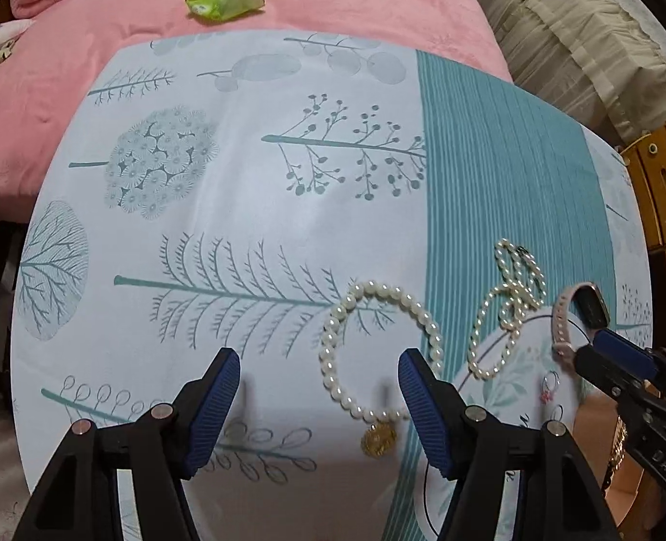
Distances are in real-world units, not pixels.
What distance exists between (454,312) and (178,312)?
157mm

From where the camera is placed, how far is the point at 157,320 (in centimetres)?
14.2

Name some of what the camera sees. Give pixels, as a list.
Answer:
- pearl bracelet (379, 352)

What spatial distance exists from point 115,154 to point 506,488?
37.5cm

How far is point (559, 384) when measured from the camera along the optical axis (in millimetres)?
165

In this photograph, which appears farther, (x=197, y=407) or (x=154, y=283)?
(x=154, y=283)

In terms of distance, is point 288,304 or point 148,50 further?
point 148,50

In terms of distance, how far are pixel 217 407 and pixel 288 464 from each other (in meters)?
0.07

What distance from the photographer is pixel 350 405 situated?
146mm

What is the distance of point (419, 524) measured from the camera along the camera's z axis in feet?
0.44

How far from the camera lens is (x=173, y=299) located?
5.73 inches

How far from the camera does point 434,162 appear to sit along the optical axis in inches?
7.28

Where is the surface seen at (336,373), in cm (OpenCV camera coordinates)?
(0.2, 5.4, 14.9)

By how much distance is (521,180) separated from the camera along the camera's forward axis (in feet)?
0.64

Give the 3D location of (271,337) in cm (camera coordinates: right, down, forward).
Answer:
(-3.2, 3.5, 14.9)

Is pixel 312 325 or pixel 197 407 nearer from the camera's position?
pixel 197 407

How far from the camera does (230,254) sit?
0.15 metres

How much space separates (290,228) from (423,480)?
17.1cm
